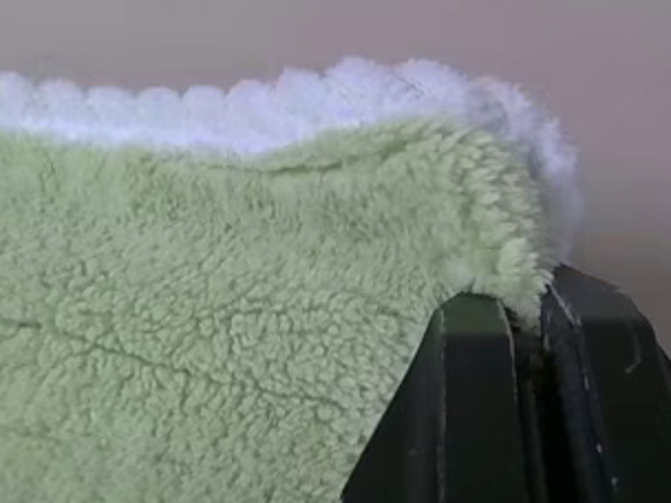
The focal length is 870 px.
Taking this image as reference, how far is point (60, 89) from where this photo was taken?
0.134m

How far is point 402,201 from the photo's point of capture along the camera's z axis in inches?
3.88

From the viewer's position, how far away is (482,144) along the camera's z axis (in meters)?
0.095

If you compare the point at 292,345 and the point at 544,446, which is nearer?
the point at 544,446

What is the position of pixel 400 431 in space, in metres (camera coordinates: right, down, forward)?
(0.005, 0.015, 0.070)

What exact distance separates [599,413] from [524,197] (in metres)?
0.031

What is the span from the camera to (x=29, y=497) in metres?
0.096

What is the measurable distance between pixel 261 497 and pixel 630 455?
43 mm

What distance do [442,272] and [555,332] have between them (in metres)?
0.019

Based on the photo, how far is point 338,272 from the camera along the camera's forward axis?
0.340 feet

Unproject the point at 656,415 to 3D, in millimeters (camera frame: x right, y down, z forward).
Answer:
(25, 13, 65)

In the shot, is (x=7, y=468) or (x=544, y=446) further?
(x=7, y=468)

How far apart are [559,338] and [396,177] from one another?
0.031m

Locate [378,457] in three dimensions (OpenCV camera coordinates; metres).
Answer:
(0.004, 0.017, 0.070)

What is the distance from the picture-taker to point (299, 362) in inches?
3.97

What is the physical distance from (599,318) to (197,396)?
0.157 ft

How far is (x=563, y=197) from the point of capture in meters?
0.094

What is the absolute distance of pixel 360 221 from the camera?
0.103 meters

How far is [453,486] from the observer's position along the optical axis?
0.062 metres
